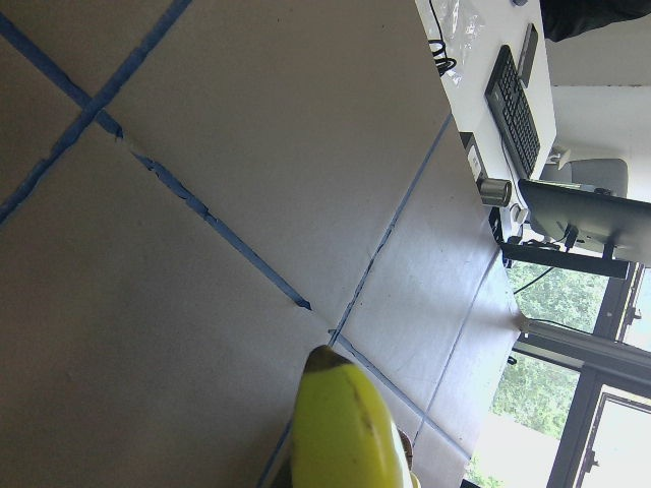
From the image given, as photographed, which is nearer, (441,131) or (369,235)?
(369,235)

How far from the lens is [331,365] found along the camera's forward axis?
150 mm

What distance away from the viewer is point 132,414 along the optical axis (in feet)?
1.302

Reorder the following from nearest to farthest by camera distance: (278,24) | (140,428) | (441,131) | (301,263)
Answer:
(140,428) < (278,24) < (301,263) < (441,131)

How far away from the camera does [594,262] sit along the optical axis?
108.2 cm

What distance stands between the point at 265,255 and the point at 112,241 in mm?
164

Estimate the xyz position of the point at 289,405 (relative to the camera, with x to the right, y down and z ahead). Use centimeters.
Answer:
(-4.4, 18.9, 56.4)

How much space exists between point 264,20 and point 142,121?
6.07 inches

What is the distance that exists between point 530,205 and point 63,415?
0.992 meters

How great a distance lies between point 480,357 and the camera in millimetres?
1095

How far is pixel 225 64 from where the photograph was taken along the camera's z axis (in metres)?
0.402

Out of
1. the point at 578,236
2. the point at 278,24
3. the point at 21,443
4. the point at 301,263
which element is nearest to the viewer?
the point at 21,443

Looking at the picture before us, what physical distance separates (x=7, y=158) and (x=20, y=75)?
5.1 centimetres

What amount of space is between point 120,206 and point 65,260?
0.054 metres

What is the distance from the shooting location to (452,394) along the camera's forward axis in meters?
0.997

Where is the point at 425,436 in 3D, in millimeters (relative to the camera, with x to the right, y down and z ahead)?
(194, 371, 923)

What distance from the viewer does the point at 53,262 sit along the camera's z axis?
32.4cm

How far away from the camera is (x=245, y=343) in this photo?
0.486 m

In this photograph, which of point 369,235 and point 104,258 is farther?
point 369,235

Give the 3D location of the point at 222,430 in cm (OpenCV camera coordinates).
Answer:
(-10.6, 18.8, 48.4)

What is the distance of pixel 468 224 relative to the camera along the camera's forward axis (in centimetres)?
88.6

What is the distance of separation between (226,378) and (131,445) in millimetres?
104

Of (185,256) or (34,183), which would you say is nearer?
(34,183)
